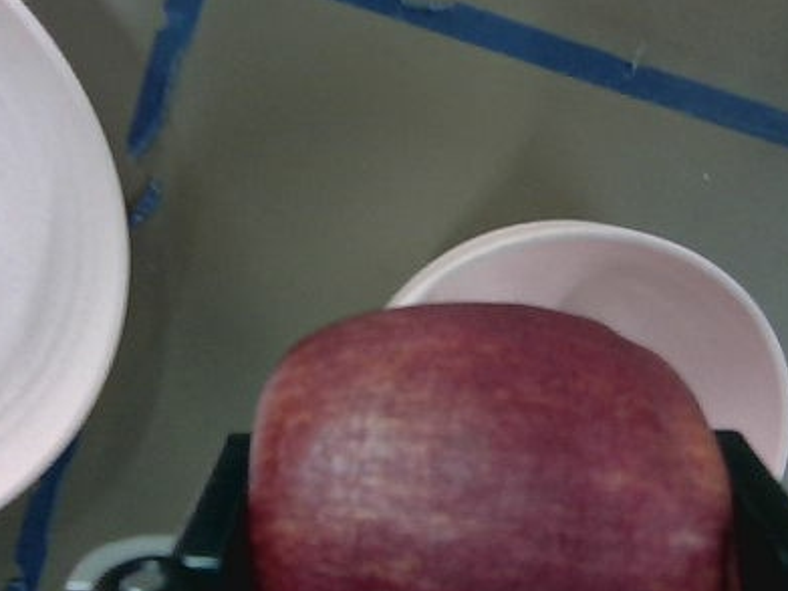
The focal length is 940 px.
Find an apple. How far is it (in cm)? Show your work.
Location: (490, 491)
Opposite edges: (248, 520), (730, 520)
Size in the image = 730 − 248 = 482 px
Real size ≈ 6.6 cm
Distance = focal length × real size / size in the image = 940 × 6.6 / 482 = 12.9 cm
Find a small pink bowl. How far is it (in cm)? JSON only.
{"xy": [643, 285], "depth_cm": 26.5}
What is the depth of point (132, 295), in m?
0.280
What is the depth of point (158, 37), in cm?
25.8
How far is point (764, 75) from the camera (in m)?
0.275
